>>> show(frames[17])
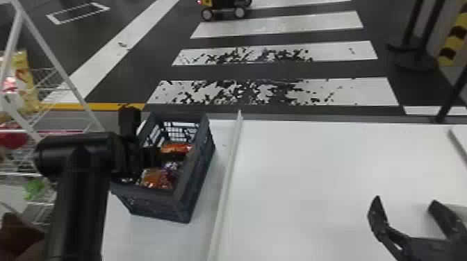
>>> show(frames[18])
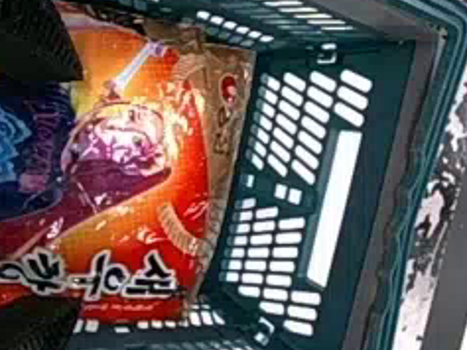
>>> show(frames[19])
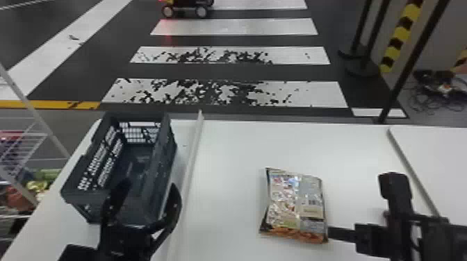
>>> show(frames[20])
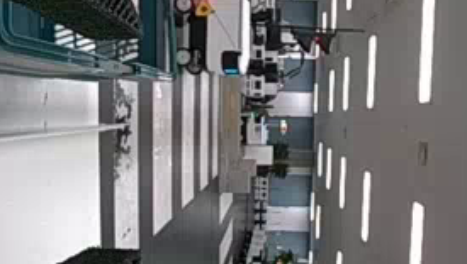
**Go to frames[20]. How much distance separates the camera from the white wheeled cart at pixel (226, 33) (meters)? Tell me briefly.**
Around 3.64 meters.

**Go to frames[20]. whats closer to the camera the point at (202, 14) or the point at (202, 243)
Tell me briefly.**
Closer: the point at (202, 14)

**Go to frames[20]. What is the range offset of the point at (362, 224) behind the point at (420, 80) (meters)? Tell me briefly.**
It's 2.35 meters farther away.

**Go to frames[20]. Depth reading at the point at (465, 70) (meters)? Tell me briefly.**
Around 3.06 meters.

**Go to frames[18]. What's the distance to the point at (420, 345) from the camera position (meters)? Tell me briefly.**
The depth is 1.83 meters.

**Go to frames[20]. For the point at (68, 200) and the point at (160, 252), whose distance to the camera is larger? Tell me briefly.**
The point at (160, 252).

